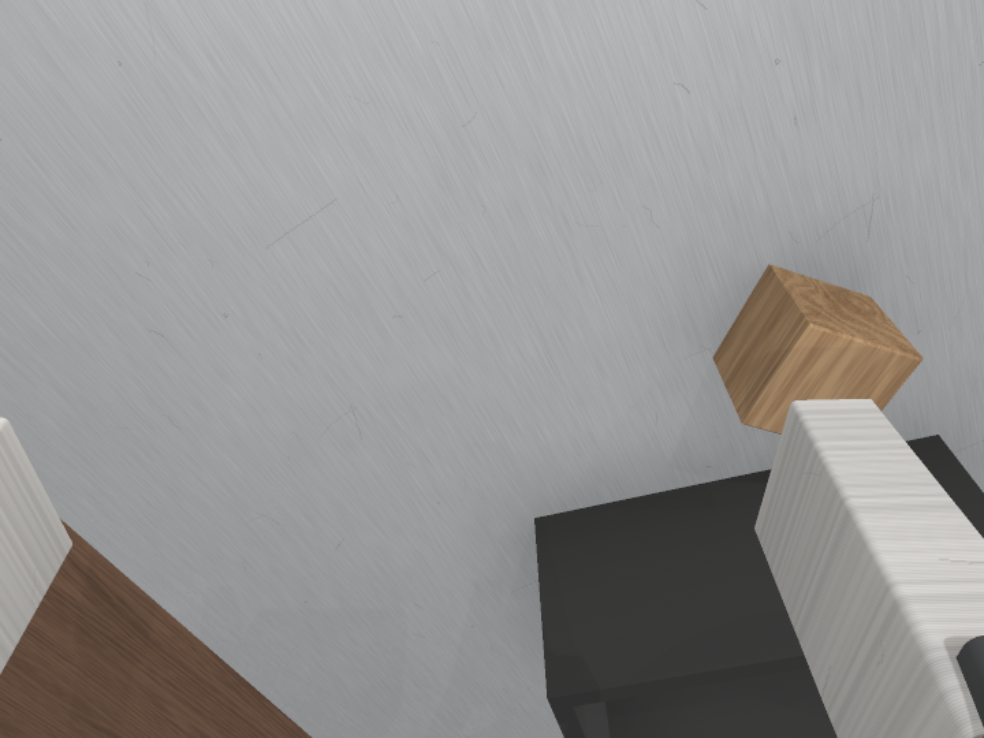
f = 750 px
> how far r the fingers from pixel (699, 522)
Approx. 19.8 centimetres
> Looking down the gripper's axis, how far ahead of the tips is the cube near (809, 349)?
Approx. 9.9 centimetres
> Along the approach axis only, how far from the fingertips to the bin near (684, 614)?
Approx. 7.8 centimetres
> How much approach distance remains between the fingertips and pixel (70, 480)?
Approx. 13.6 centimetres
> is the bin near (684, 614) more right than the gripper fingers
Yes
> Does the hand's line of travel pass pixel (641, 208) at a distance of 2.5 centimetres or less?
No
